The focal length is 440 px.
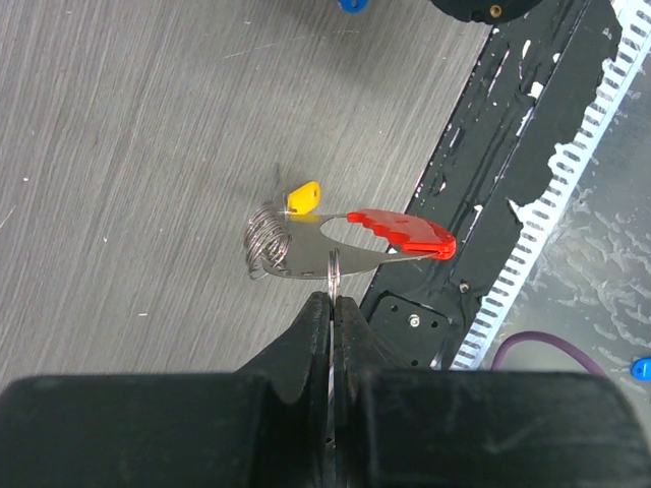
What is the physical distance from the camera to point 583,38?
0.35 m

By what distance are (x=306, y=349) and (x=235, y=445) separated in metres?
0.06

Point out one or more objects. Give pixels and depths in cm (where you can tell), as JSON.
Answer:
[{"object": "yellow tag", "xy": [303, 195], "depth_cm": 34.5}, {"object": "keyring", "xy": [332, 267]}]

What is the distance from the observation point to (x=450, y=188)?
369 mm

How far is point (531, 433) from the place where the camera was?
31 mm

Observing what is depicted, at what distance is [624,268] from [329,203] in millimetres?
278

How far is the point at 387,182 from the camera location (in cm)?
36.5

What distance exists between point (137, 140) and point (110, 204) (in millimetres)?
56

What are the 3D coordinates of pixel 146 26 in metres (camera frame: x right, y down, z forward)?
(-0.132, -0.161, 0.328)

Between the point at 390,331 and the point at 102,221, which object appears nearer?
the point at 102,221

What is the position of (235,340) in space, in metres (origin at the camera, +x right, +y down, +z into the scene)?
(-0.078, 0.084, 0.386)

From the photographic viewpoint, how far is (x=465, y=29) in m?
0.34

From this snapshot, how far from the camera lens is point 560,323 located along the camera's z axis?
40.1 cm

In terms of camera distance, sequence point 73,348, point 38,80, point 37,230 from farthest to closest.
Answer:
1. point 73,348
2. point 37,230
3. point 38,80

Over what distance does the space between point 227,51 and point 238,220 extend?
130 millimetres

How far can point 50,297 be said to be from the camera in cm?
36.6

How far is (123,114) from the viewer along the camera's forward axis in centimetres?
34.0

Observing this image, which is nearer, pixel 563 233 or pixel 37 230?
pixel 37 230
